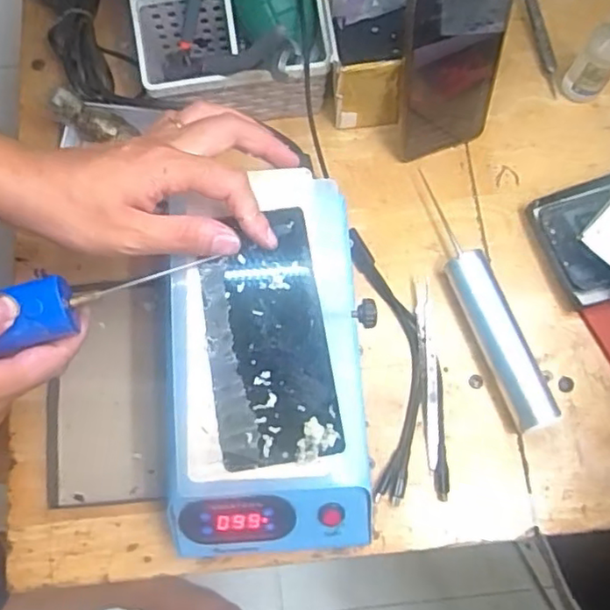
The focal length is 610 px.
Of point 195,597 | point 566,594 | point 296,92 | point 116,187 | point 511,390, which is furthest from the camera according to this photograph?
point 195,597

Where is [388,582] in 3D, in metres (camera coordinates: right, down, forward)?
(0.144, 0.478, 1.055)

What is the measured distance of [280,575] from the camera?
1.07 m

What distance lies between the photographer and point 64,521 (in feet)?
1.52

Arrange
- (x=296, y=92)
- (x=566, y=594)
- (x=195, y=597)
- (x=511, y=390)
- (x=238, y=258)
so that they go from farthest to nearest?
(x=195, y=597)
(x=566, y=594)
(x=296, y=92)
(x=511, y=390)
(x=238, y=258)

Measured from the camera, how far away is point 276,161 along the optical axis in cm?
39.1

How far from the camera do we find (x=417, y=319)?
49.3 cm

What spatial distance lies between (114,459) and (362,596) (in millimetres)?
739

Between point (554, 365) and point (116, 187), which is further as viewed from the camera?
point (554, 365)

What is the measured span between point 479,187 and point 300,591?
820 millimetres

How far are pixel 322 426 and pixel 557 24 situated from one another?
0.45 metres

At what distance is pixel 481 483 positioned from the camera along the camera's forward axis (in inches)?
18.17

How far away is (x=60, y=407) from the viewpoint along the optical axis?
1.595 ft

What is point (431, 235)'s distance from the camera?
51.7 cm

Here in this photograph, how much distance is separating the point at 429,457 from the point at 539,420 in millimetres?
85

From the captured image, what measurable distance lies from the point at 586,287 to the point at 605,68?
0.578 ft

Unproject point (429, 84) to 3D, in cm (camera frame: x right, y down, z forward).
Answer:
(9.5, -16.8, 46.7)

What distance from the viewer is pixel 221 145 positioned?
37.8 cm

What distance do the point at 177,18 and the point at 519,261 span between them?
1.138 ft

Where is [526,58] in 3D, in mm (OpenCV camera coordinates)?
(202, -225, 558)

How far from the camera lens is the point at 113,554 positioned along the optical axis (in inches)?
17.94

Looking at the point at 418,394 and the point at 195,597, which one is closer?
the point at 418,394
